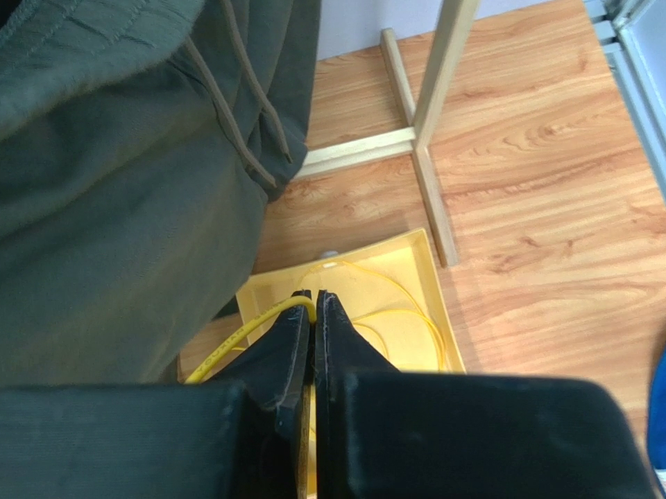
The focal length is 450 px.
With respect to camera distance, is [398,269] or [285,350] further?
[398,269]

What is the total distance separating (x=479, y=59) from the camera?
50.7cm

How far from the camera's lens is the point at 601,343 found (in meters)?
0.442

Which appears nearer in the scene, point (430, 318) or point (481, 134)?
point (430, 318)

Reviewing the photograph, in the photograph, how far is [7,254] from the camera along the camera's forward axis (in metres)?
0.143

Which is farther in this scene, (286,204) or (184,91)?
(286,204)

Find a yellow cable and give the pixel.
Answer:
[232, 338]

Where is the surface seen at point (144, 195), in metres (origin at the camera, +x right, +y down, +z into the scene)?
(-0.090, -0.026, 0.209)

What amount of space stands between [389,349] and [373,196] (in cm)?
16.1

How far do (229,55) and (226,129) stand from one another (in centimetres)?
5.2

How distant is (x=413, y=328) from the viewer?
0.453 metres

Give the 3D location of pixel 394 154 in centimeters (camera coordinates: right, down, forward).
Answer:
(6.5, -10.2, 48.0)

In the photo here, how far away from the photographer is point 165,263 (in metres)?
0.219

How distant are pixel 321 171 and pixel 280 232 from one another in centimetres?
7.9

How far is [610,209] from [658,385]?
173mm

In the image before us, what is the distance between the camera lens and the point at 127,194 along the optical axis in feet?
0.653

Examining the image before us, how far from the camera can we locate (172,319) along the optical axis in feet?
0.818

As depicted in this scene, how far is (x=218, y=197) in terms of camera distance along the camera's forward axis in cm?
27.0
